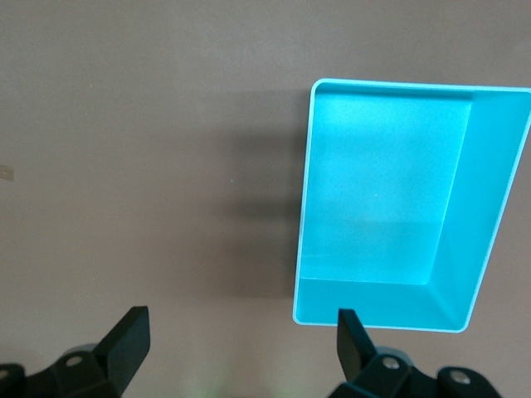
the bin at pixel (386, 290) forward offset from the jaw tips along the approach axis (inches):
13.2
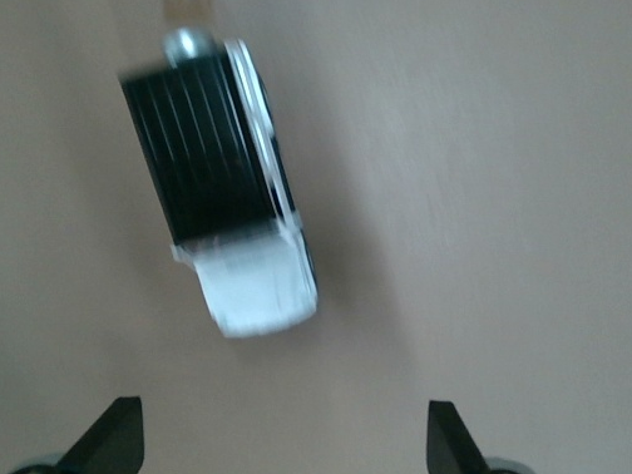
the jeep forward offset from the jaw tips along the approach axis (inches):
1.1
